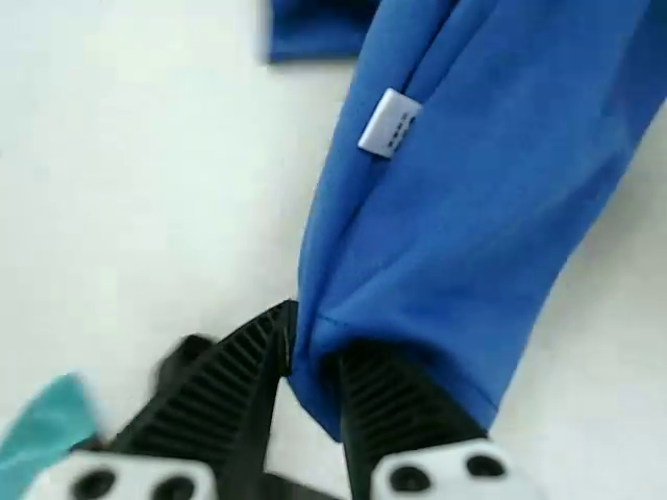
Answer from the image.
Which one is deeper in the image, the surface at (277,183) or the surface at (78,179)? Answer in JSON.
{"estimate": "surface at (78,179)"}
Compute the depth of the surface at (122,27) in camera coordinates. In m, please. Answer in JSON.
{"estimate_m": 0.294}
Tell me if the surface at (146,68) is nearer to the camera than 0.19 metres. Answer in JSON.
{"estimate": false}
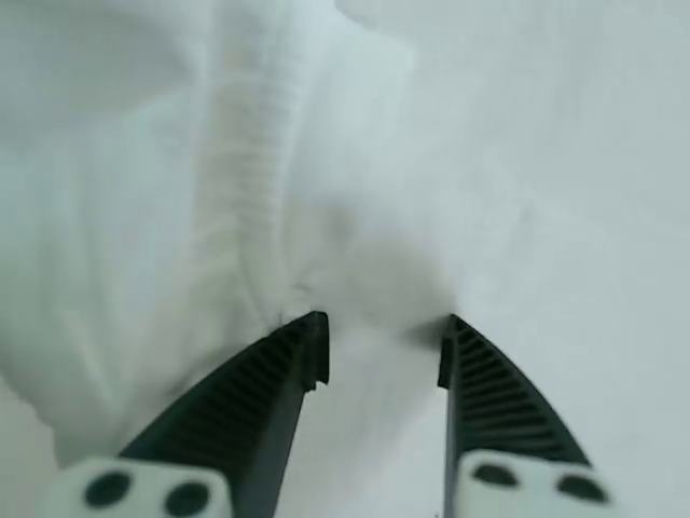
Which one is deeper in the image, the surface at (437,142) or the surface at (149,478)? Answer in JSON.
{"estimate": "surface at (437,142)"}
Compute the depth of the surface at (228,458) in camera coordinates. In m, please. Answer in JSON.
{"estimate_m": 0.084}
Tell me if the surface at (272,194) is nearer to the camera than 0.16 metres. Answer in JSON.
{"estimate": true}
